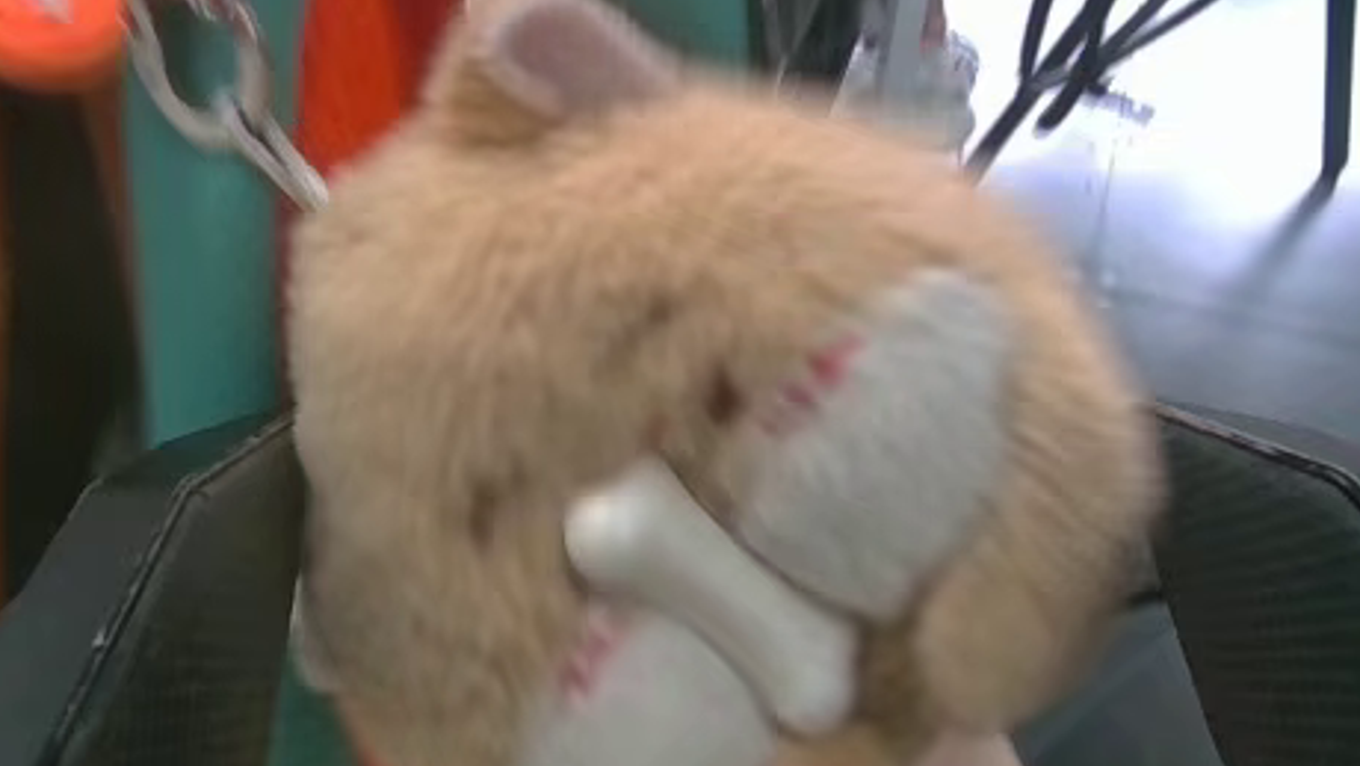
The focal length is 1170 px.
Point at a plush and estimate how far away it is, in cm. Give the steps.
Pixel: (708, 595)
Edges: (324, 208), (976, 733)
Apparent size = √((976 - 324)² + (733 - 208)²) = 837 px
True size ≈ 6.3 cm
Depth = focal length · true size / apparent size = 1170 · 6.3 / 837 = 8.8 cm
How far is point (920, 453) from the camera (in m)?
0.081
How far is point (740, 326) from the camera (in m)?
0.081
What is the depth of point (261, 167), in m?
0.092
